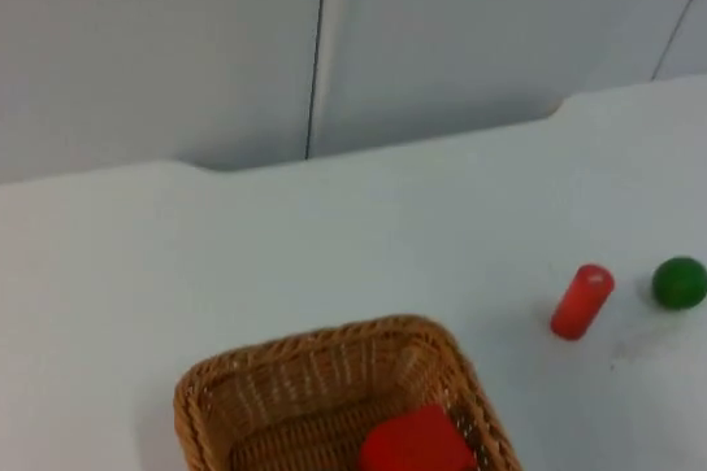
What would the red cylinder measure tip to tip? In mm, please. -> 66 mm
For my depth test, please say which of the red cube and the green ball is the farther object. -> The green ball
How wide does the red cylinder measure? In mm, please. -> 28 mm
